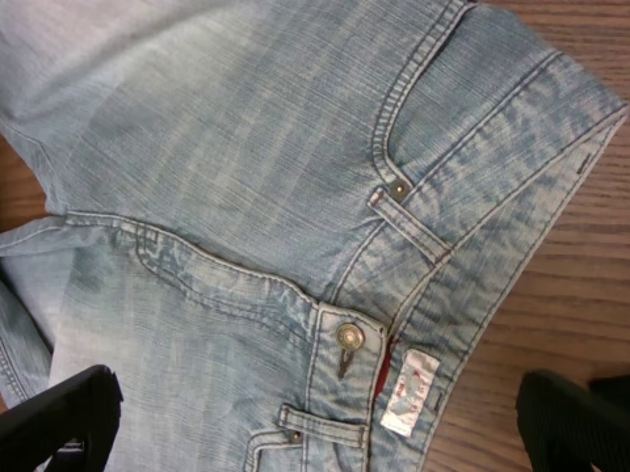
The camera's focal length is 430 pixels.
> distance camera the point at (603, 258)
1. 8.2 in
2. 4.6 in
1.
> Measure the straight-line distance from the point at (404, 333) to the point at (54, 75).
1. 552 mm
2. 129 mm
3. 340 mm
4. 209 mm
3.
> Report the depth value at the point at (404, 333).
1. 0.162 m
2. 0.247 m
2.
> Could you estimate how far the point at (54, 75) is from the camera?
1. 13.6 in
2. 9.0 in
1.
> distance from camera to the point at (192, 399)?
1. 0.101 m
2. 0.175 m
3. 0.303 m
3.
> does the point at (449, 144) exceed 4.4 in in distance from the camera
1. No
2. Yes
2.
